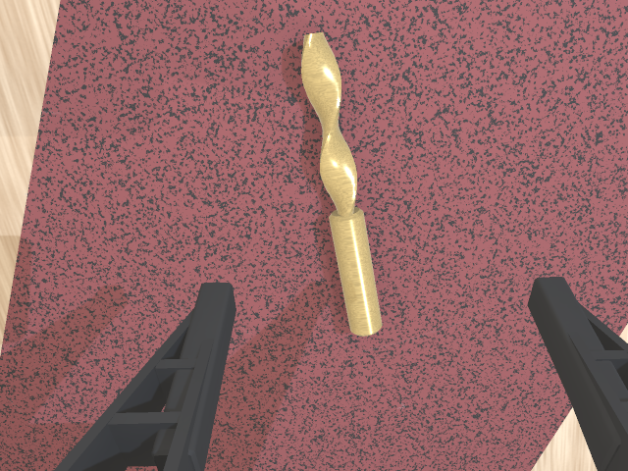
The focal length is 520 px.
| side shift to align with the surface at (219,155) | 2 inches left |
